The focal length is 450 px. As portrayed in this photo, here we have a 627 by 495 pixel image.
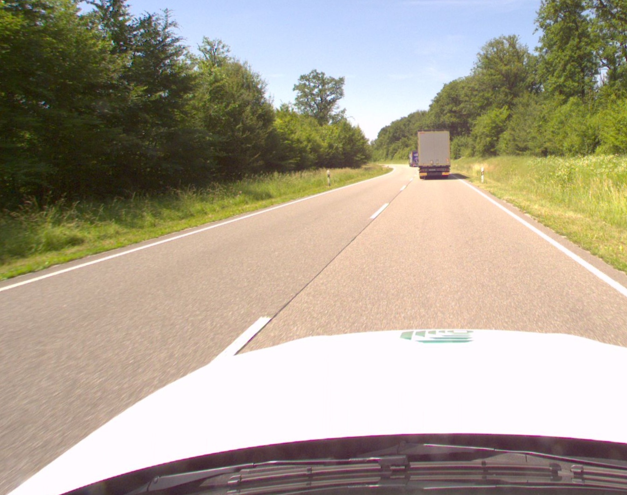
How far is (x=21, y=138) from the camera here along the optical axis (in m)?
14.6

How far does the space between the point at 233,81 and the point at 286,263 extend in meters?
27.1

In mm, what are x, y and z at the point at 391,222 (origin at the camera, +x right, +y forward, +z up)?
(1920, 11157, 567)

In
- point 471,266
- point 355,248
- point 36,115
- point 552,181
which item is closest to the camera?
point 471,266

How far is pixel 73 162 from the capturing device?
764 inches

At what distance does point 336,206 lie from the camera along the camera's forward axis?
16.1 metres

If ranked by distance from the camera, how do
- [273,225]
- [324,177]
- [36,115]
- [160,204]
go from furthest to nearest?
1. [324,177]
2. [160,204]
3. [36,115]
4. [273,225]

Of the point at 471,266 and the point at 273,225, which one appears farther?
the point at 273,225

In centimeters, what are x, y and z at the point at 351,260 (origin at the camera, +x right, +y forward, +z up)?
(62, 719, -19)

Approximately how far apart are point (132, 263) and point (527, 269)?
6.10m

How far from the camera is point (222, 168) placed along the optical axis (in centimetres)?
3019

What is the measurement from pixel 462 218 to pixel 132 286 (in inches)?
296

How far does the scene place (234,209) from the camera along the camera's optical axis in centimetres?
1646

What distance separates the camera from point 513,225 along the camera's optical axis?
9810mm

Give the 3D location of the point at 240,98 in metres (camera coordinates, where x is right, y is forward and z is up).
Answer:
(-4.58, 30.28, 9.56)

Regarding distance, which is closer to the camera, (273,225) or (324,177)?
(273,225)

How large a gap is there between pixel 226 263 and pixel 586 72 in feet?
184

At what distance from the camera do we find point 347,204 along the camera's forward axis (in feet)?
53.4

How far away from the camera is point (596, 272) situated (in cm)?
545

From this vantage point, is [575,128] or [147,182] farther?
[575,128]

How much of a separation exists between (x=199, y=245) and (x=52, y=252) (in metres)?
2.96

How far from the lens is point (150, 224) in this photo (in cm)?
1441

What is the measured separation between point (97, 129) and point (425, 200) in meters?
12.6
